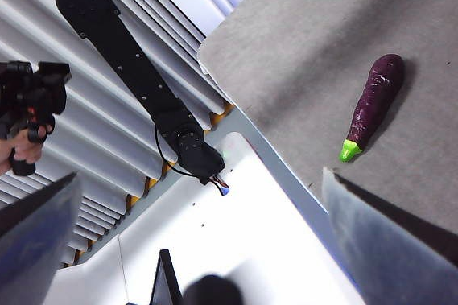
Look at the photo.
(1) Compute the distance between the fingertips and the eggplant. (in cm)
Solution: 42.7
